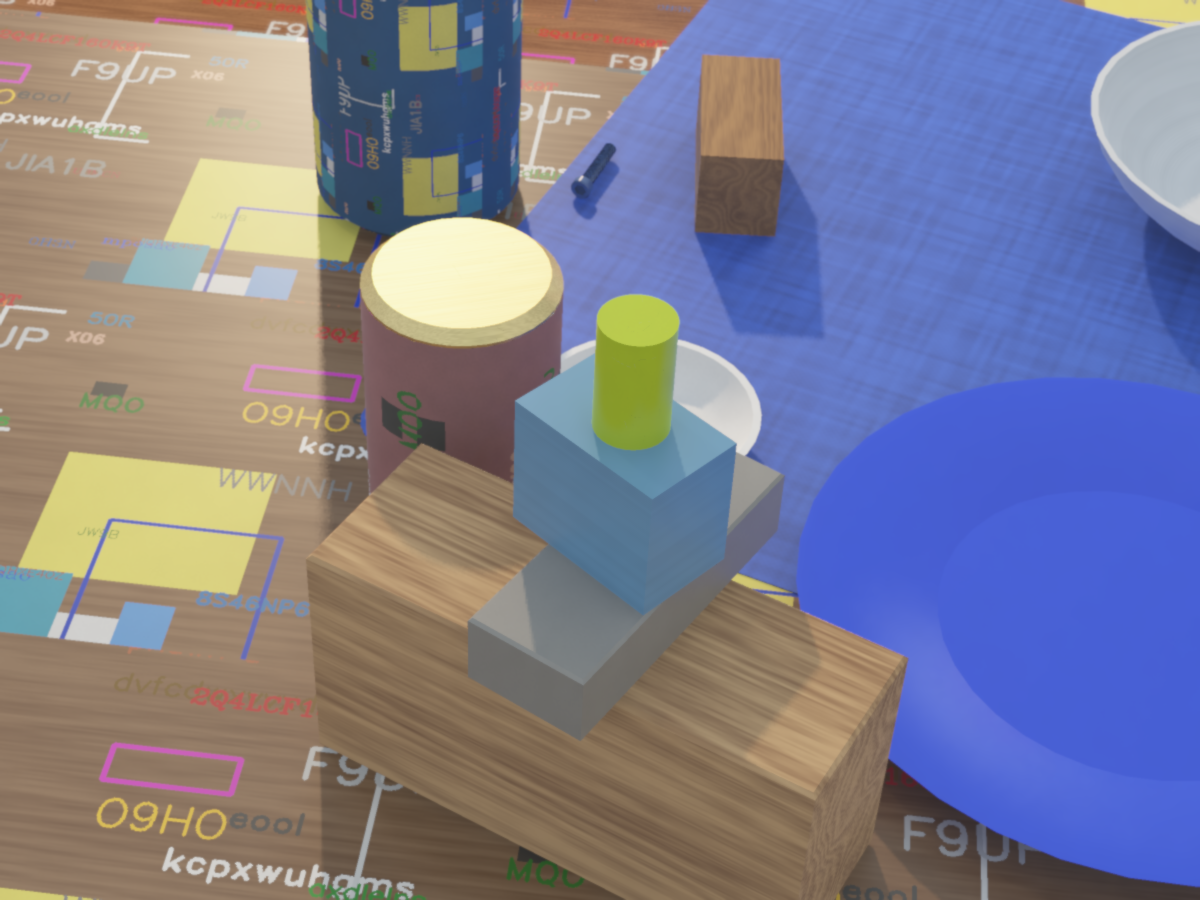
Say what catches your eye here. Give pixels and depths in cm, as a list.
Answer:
- block (621, 494): 57.2 cm

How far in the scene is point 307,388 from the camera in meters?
0.831

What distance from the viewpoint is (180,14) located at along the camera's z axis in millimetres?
2412

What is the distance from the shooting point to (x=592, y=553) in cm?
59.7

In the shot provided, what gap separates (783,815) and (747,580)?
18.0 cm

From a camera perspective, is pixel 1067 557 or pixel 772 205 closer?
pixel 1067 557

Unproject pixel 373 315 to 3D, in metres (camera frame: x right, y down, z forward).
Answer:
(-0.072, -0.043, 0.679)

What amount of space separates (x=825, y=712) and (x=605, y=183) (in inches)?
15.45

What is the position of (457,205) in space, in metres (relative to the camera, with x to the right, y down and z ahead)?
(-0.060, -0.102, 0.891)

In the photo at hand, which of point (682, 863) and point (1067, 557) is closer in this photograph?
point (682, 863)

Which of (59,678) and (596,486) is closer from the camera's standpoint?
(596,486)

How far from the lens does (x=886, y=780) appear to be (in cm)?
69.8

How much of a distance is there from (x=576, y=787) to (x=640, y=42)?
1858 mm

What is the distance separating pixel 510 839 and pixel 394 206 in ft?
1.033

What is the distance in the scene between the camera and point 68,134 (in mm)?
952

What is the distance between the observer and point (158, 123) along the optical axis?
961 mm

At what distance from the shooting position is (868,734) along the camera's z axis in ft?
2.005

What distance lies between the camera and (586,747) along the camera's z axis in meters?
0.622
